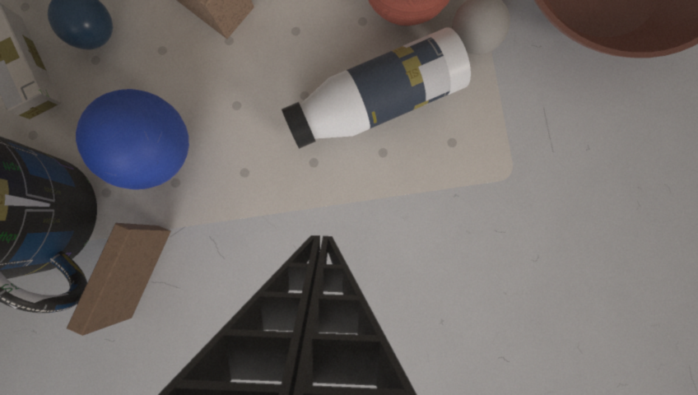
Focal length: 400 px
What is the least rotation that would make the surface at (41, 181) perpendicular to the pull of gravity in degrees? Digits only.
86
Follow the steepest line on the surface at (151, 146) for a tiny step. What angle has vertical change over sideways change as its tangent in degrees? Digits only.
50
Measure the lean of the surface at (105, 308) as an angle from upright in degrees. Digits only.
0
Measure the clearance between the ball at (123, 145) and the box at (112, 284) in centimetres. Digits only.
2.3
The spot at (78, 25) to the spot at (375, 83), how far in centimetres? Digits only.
21.1
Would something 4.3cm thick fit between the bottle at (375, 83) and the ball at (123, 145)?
yes
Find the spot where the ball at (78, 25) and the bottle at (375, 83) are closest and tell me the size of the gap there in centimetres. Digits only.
14.4
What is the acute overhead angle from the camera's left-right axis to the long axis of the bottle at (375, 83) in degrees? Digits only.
24
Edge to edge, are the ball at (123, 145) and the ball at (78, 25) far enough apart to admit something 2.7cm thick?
yes
